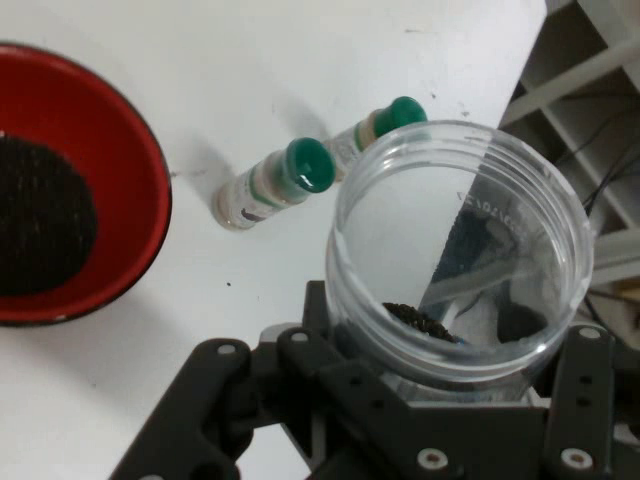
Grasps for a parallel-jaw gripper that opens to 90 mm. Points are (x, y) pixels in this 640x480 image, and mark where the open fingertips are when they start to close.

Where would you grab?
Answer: [[263, 139], [308, 218]]

